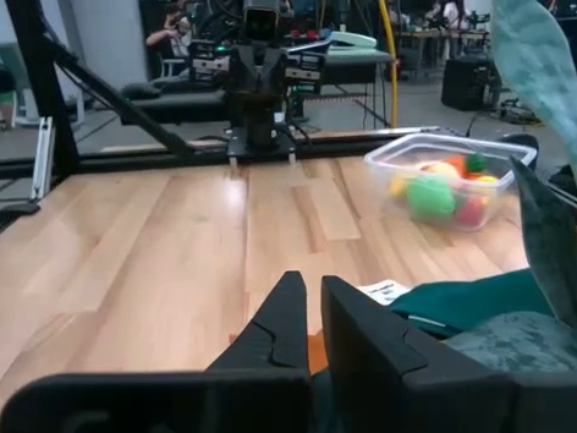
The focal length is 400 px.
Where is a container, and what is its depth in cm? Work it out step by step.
Pixel: (433, 188)
Endpoints: (372, 172), (506, 189)
Span in the image = √((506 - 372)² + (189 - 172)²) = 135 px
Physical span ≈ 14.8 cm
Distance from the camera = focal length × physical span / span in the image = 400 × 14.8 / 135 = 43.9 cm
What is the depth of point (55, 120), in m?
0.696
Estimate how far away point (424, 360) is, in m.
0.062
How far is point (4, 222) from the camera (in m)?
0.568
